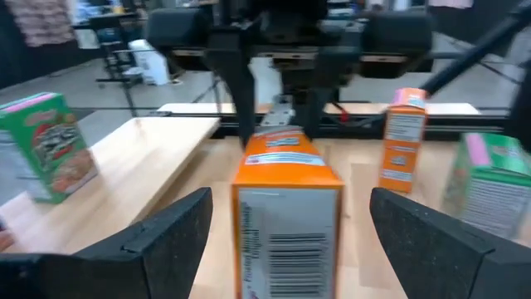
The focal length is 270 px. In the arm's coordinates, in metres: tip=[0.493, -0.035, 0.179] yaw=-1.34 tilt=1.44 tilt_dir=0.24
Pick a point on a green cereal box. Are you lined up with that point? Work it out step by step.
Green cereal box: pixel (45, 153)
Where the gripper would land if it went straight down: (292, 198)
Gap right in the image ≈ -0.279 m
Gap up in the image ≈ 0.191 m
Image right, in the arm's axes = (cos(yaw), sin(yaw)) = (cos(-1.34), sin(-1.34)) = (0.229, -0.973)
Image up, in the arm's axes = (-sin(yaw), cos(yaw)) = (0.973, 0.229)
Move = gap right * image right + gap up * image up = -0.279 * (0.229, -0.973) + 0.191 * (0.973, 0.229) = (0.122, 0.315) m
New position = tip + move = (0.493, -0.035) + (0.122, 0.315) = (0.615, 0.280) m
Length of the move = sqrt(0.122^2 + 0.315^2) = 0.338 m
Lined up (within 0.02 m)? 0.338 >= 0.02, so no
